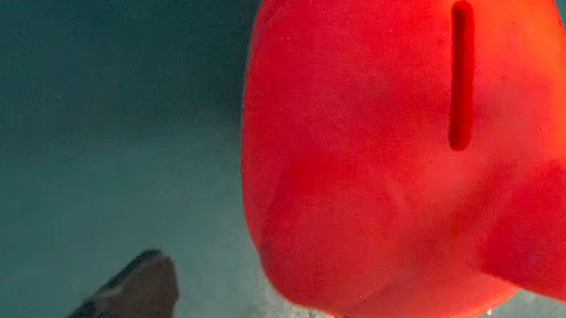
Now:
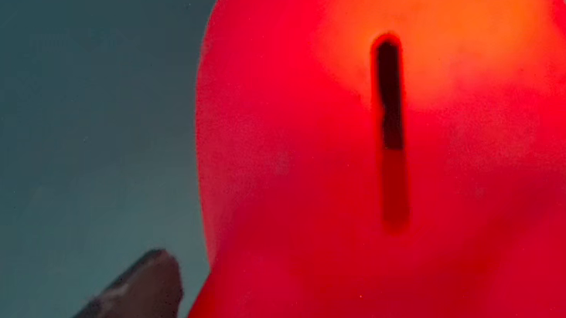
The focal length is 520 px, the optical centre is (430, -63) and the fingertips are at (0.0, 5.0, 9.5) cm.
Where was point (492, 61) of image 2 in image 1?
[530, 36]
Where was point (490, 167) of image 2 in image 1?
[524, 114]
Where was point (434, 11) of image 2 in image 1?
out of view
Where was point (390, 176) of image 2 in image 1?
[455, 106]
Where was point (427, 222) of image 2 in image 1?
[480, 146]
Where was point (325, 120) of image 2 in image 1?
[418, 53]
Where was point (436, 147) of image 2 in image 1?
[492, 89]
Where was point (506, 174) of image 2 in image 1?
[533, 122]
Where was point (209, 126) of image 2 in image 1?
[304, 48]
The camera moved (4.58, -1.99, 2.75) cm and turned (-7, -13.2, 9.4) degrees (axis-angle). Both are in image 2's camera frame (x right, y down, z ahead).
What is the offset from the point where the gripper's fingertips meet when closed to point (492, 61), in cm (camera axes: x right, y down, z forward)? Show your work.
Match in image 1: (530, 36)
Lens distortion: small
Without the rotation = (530, 36) rotated by (7, 13.2, -9.4) degrees = (671, -52)
Disparity in x = 671 - 492 = 179 px
Pixels from centre = 671 - 430 = 241 px
Depth = (focal length · move right - pixels from centre · move ahead) / disparity = (520 · 4.58 - 241 · 2.75) / 179 = (2381.6 - 662.75) / 179 = 1718.85 / 179 = 9.6 cm
Right of the camera ≈ 1.2 cm
Down from the camera ≈ 2.1 cm
From the fingertips = (right, down, depth) - fingertips = (1.2, 2.1, 9.6) - (0.0, 5.0, 9.5) = (1.2, -2.9, 0.1) cm
Between the fingers? no
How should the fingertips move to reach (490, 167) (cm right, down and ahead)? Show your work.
Match in image 1: (524, 114)
Lens distortion: small
Without the rotation = (524, 114) rotated by (7, 13.2, -9.4) degrees = (674, 28)
Disparity in x = 674 - 490 = 184 px
Pixels from centre = 674 - 430 = 244 px
Depth = (focal length · move right - pixels from centre · move ahead) / disparity = (520 · 4.58 - 244 · 2.75) / 184 = (2381.6 - 671) / 184 = 1710.6 / 184 = 9.3 cm
Right of the camera ≈ 1.1 cm
Down from the camera ≈ 3.8 cm
From the fingertips = (right, down, depth) - fingertips = (1.1, 3.8, 9.3) - (0.0, 5.0, 9.5) = (1.1, -1.2, -0.2) cm
Between the fingers? maybe
